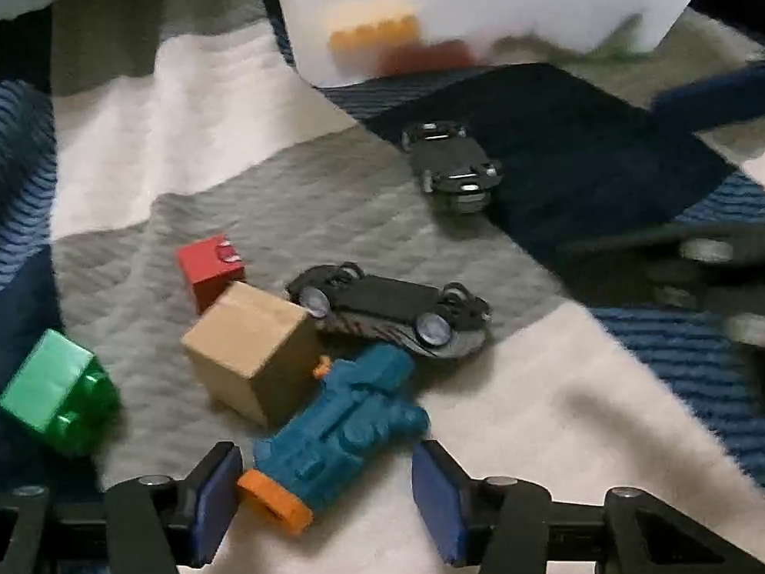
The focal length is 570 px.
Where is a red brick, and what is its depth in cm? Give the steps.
Location: (211, 271)
Edges: (186, 282), (242, 261)
Span in pixels = sqrt((242 - 186)**2 + (282 - 261)**2) = 60 px
Real span ~ 2.1 cm
Distance from the camera = focal length * real span / span in pixels = 570 * 2.1 / 60 = 19.9 cm
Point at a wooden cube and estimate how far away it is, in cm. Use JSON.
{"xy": [251, 352], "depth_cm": 16.3}
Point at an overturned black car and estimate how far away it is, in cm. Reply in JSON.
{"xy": [388, 308], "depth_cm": 17.3}
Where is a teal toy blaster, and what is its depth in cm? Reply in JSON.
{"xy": [342, 424], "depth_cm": 15.2}
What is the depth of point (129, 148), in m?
0.284
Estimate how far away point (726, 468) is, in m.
0.137
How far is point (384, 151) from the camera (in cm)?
25.7
